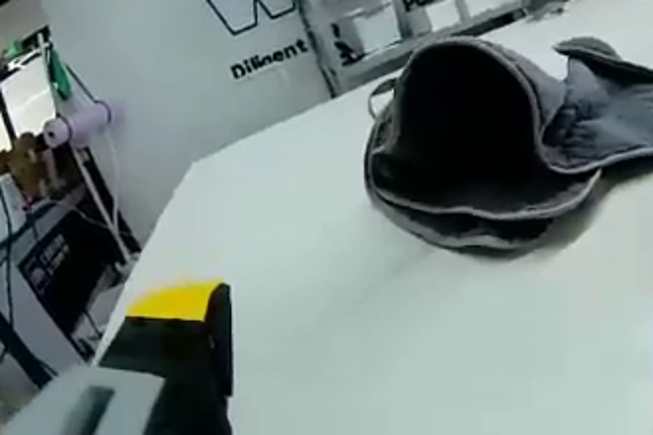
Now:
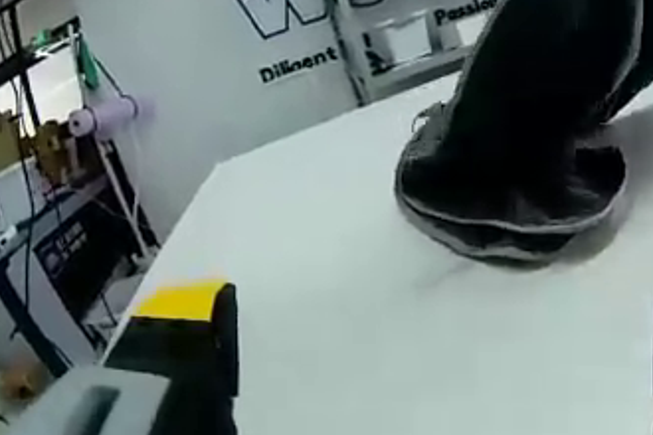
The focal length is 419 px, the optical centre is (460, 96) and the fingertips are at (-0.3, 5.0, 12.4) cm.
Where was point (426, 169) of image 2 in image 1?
[391, 161]
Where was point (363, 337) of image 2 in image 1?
[344, 334]
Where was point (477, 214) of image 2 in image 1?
[449, 203]
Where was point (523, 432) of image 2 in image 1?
[512, 428]
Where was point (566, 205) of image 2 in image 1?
[541, 190]
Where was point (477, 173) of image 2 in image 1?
[445, 162]
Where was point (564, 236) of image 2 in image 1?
[542, 222]
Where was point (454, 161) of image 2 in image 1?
[417, 152]
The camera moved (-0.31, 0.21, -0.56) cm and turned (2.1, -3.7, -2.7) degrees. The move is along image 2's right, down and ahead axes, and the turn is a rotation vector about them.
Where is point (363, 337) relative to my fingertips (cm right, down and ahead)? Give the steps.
In image 1: (344, 334)
Lens distortion: too large to triangulate
Depth ~ 23.5 cm
Right of the camera ~ -6.3 cm
Down from the camera ~ 15.7 cm
Offset = (right, down, depth) - fingertips = (-6.3, 15.7, 23.5) - (-0.3, 5.0, 12.4) = (-6.0, 10.7, 11.1) cm
Would the fingertips close on that exact spot? no
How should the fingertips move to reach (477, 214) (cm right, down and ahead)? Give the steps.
In image 1: (449, 203)
Lens distortion: small
Without the rotation = (449, 203) rotated by (-2.1, 3.7, 2.7) degrees = (471, 220)
Shift in x = 471 - 477 = -6 px, too small to triangulate
Depth ~ 32.1 cm
Right of the camera ~ 1.4 cm
Down from the camera ~ 9.3 cm
Offset = (right, down, depth) - fingertips = (1.4, 9.3, 32.1) - (-0.3, 5.0, 12.4) = (1.7, 4.3, 19.7) cm
Would the fingertips close on that exact spot? no
